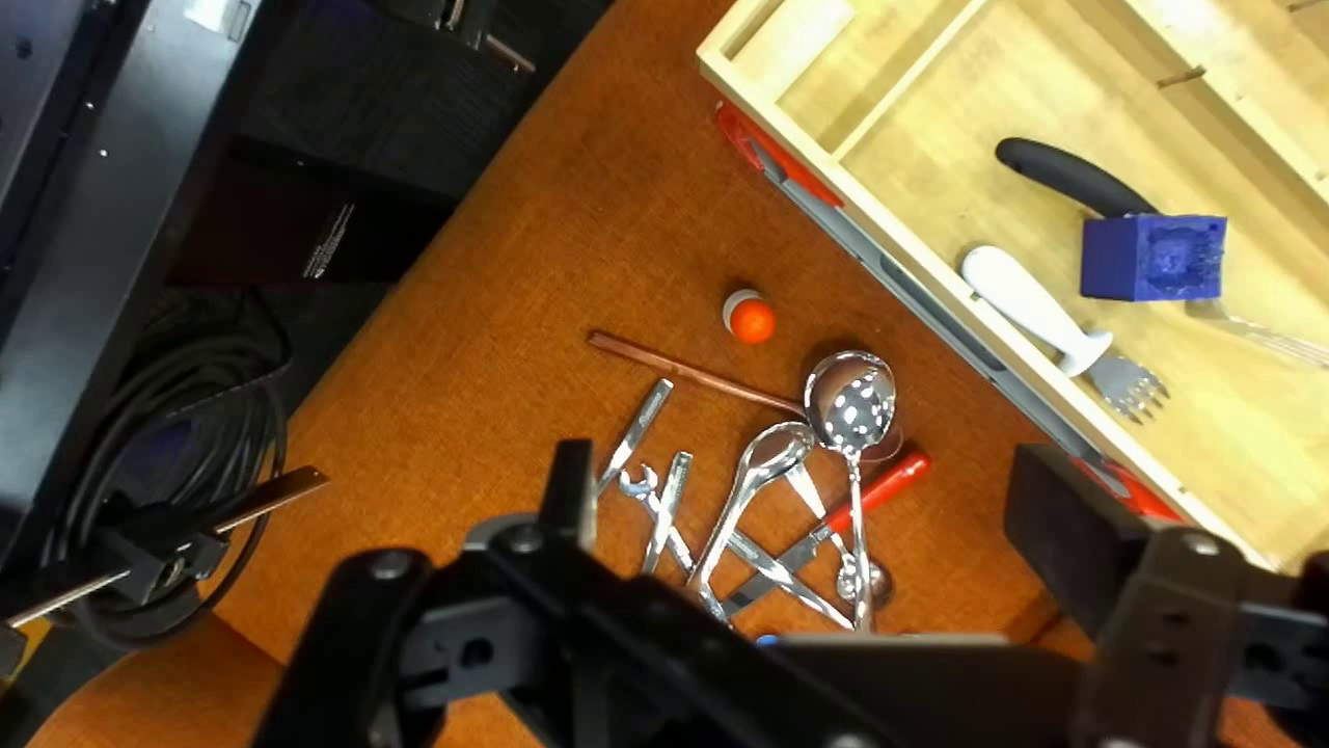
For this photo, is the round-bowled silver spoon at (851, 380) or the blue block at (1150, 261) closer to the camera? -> the blue block
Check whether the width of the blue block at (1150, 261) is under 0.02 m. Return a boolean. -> false
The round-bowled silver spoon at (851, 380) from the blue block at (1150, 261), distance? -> 7.1 in
